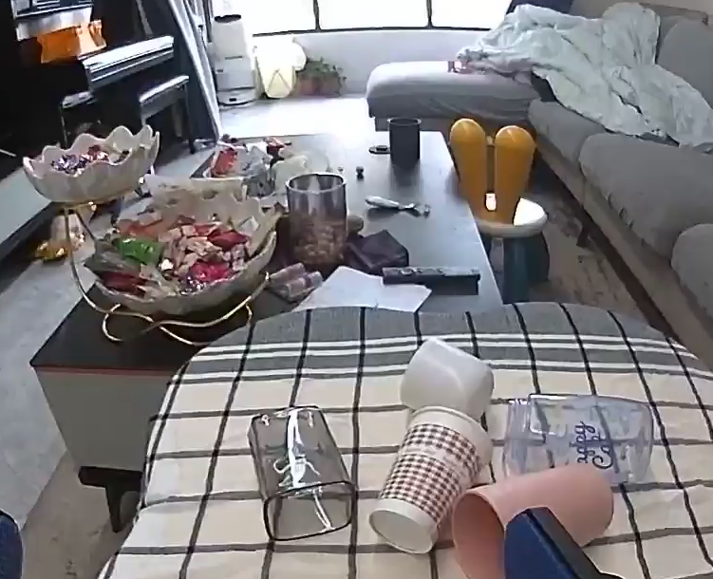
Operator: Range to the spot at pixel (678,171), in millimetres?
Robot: Around 1431 millimetres
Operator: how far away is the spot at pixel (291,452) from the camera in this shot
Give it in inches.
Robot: Around 16.1 inches
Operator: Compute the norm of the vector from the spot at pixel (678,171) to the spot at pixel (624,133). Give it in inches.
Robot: Around 14.4 inches
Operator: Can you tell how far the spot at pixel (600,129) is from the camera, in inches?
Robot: Around 72.0 inches
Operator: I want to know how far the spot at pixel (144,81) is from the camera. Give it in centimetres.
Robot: Around 276.4 centimetres
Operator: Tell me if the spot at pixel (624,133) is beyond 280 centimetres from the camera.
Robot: Nope
